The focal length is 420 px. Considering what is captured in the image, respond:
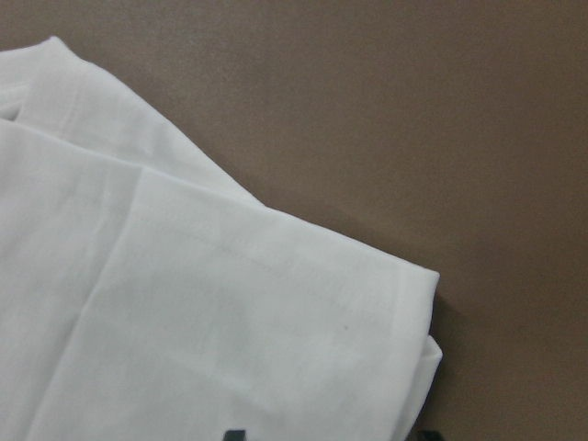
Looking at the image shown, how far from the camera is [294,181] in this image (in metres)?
0.171

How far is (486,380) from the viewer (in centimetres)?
15.0

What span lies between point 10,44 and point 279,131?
0.138 m

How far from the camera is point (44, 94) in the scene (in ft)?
0.610

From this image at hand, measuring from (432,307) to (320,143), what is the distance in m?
0.076

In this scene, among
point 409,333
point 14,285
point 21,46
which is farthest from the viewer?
point 21,46

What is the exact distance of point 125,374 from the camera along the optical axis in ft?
0.538

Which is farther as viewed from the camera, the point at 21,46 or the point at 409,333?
the point at 21,46

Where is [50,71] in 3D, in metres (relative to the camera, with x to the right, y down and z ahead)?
(-0.108, -0.065, 0.187)

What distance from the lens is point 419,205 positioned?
16.3 centimetres

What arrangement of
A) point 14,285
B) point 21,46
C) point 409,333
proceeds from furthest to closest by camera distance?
point 21,46 > point 14,285 > point 409,333

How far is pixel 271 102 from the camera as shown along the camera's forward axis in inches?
6.96

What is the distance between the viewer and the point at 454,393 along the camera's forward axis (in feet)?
0.497

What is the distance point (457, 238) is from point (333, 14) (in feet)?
0.347

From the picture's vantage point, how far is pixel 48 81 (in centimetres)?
18.7

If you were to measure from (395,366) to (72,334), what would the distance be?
0.126 meters

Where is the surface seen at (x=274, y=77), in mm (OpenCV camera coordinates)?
(-9, -59, 178)

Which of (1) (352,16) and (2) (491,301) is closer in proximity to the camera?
(2) (491,301)

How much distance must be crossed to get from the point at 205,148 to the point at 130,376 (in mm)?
95

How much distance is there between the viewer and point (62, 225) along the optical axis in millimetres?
176

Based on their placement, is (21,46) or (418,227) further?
(21,46)

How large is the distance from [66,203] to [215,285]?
73 millimetres

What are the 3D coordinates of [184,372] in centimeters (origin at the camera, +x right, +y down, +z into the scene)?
(-4.2, 5.8, 16.1)
